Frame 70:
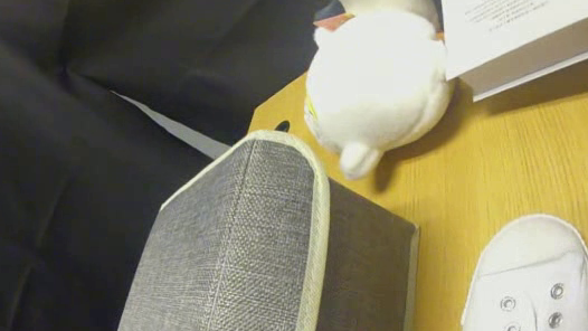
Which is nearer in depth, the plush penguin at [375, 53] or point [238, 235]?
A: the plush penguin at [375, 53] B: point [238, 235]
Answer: B
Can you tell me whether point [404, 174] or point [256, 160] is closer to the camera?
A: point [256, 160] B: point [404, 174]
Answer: A
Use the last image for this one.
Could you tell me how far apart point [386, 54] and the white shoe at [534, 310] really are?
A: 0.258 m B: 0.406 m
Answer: A
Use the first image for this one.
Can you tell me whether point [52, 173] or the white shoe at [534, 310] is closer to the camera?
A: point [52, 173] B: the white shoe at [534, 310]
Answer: B
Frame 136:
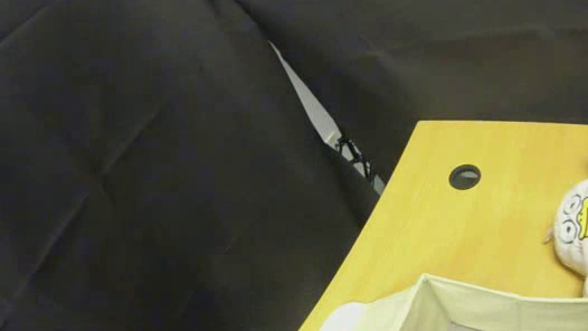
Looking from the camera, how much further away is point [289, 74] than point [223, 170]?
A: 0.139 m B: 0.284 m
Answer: A
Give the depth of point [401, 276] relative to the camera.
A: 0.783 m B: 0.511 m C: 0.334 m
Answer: B
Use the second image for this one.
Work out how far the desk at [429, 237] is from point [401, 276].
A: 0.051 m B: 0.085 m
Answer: B
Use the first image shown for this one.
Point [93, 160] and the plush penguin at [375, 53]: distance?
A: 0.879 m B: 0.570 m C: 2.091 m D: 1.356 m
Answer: A
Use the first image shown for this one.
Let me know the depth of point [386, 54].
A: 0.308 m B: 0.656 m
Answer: A
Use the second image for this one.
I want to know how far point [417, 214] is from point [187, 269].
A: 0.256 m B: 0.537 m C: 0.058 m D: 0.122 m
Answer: B
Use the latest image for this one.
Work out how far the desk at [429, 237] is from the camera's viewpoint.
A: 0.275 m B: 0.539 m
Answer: B
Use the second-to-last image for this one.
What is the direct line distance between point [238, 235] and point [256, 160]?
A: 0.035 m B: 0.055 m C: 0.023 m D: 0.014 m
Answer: B
